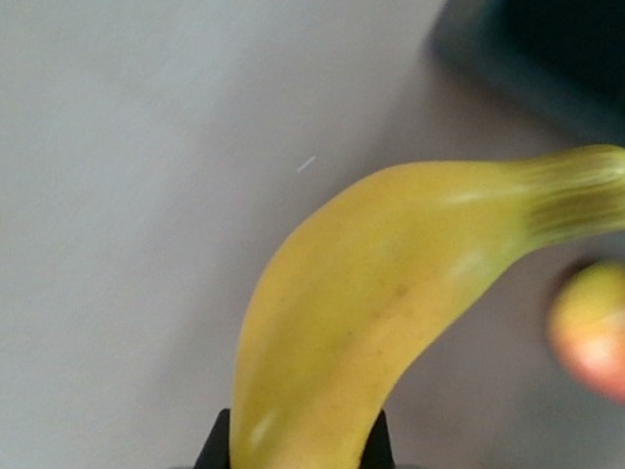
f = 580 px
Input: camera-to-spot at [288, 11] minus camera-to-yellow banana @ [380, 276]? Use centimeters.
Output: 14.6 cm
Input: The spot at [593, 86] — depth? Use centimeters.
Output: 27.7 cm
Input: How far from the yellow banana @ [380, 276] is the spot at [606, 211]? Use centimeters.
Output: 5.1 cm
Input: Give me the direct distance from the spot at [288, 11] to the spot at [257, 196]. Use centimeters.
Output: 8.6 cm
